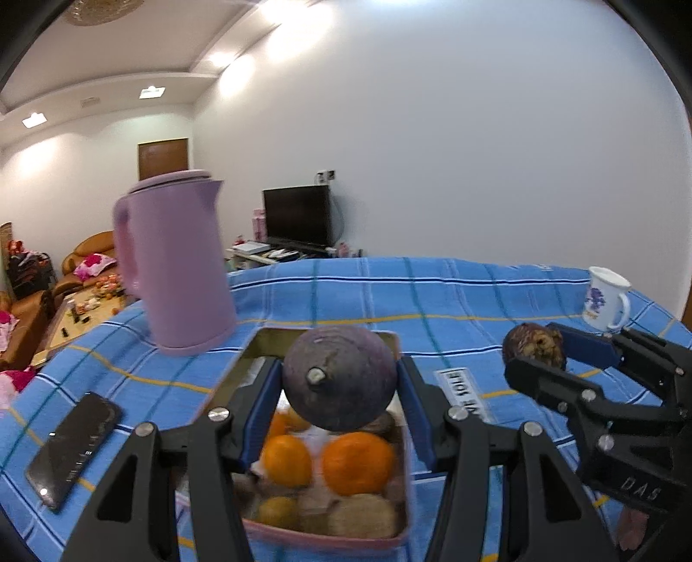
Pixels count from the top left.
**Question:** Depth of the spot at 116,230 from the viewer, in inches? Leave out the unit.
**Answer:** 11.0

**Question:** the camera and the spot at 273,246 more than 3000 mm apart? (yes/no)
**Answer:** no

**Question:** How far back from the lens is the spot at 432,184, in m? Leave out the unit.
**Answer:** 1.347

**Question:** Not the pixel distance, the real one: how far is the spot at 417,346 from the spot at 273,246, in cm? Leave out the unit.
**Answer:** 213.4

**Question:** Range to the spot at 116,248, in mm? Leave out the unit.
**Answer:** 293

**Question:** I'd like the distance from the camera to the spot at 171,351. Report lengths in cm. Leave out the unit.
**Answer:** 29.5

